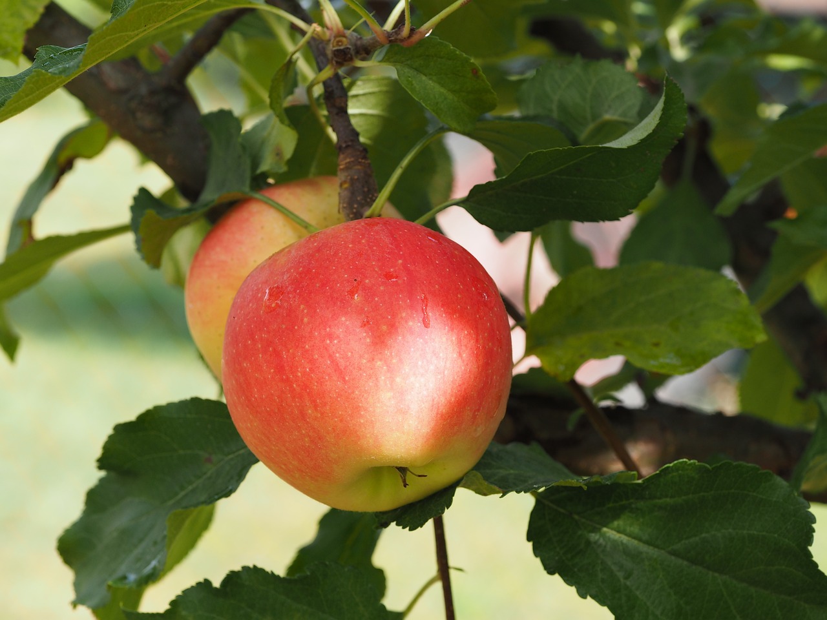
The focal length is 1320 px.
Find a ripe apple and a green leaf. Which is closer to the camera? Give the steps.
Ripe apple: at (369, 363), depth ≈ 31.3 cm
Green leaf: at (641, 319), depth ≈ 39.8 cm
Compare the depths: 31.3 < 39.8
Closer: ripe apple
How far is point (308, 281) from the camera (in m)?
0.320
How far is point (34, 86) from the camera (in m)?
0.309
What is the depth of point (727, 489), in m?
0.341
